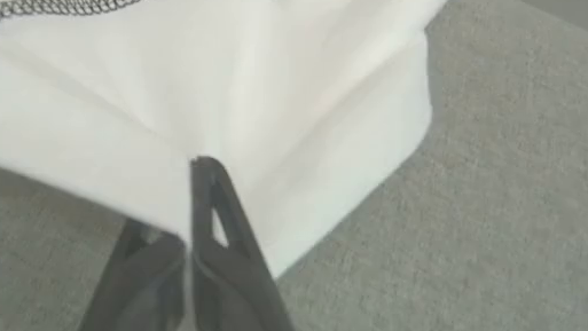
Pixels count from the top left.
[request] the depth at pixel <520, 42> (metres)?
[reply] It's about 0.239 metres away.
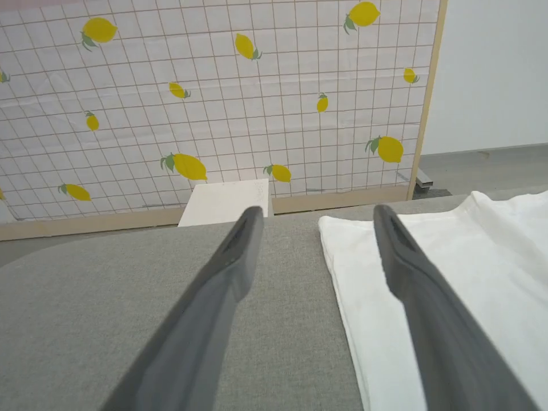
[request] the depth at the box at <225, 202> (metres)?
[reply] It's about 0.785 metres away.
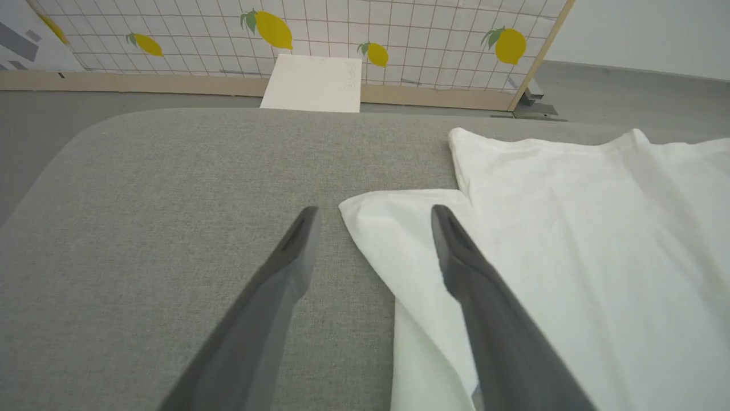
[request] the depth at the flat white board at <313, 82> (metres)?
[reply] It's about 0.678 metres away.
